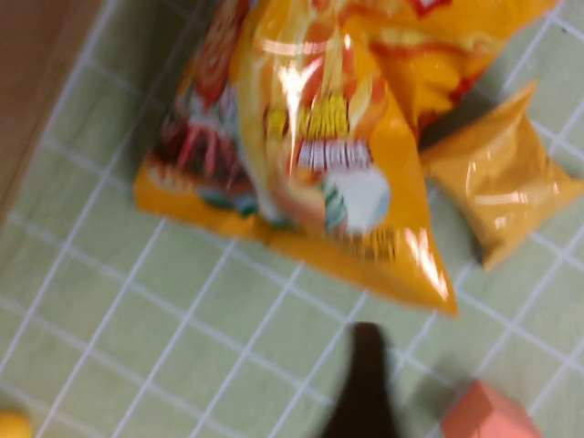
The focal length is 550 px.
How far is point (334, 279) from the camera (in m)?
0.308
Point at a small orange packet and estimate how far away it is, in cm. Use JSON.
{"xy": [497, 188], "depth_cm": 26.1}
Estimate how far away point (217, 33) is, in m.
0.215
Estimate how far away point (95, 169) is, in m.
0.305
